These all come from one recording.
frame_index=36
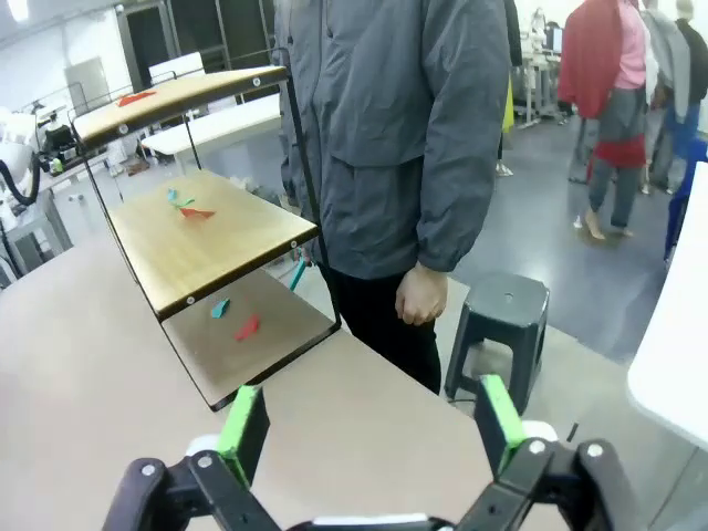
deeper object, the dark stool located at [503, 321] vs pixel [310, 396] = the dark stool located at [503, 321]
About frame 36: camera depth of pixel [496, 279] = 129 cm
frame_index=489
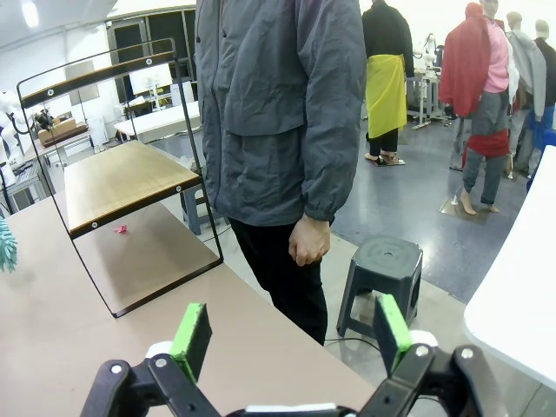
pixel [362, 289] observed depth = 146 cm
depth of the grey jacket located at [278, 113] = 56 cm
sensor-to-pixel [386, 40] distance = 228 cm
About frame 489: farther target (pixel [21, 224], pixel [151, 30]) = pixel [151, 30]
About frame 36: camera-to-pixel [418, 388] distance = 45 cm
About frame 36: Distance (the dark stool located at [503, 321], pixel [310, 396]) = 85 cm
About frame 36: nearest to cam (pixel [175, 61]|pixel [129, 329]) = pixel [129, 329]
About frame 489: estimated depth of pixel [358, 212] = 221 cm
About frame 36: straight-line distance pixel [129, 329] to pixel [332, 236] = 39 cm
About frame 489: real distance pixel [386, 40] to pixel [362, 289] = 210 cm
